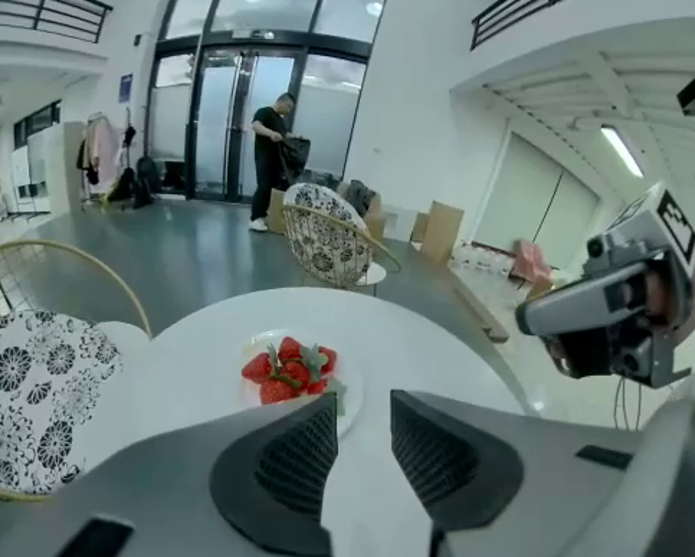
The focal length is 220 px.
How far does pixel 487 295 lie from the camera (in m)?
2.773

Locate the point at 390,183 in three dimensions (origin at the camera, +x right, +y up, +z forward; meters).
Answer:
(0.625, 1.411, 3.036)

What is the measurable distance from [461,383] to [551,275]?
523.7 centimetres

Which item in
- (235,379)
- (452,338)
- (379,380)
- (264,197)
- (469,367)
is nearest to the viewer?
(235,379)

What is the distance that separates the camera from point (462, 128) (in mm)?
2638

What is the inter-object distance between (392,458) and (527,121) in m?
4.646

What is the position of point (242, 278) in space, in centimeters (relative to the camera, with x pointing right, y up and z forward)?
(-90.6, 0.4, 178.7)

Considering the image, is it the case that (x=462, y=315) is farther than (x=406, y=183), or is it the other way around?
(x=406, y=183)

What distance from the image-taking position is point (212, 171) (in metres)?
3.129

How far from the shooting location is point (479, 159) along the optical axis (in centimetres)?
284.8

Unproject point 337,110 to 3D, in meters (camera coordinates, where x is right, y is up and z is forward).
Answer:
(-0.176, 2.495, 2.779)

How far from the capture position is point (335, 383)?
22.1cm

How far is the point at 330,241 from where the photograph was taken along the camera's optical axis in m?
0.701

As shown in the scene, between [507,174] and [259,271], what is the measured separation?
406.3cm

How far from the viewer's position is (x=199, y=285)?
1.579 m

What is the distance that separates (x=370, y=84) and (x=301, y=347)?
3492 mm

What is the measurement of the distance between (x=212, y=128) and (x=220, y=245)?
2.247m

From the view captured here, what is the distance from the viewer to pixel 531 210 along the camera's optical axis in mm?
3301

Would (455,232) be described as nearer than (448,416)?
No

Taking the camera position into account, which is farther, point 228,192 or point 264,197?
point 228,192

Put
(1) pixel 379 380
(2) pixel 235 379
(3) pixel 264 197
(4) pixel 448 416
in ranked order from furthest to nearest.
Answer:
(3) pixel 264 197, (1) pixel 379 380, (2) pixel 235 379, (4) pixel 448 416

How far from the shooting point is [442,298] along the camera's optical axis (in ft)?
6.839

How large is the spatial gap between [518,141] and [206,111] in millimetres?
5091
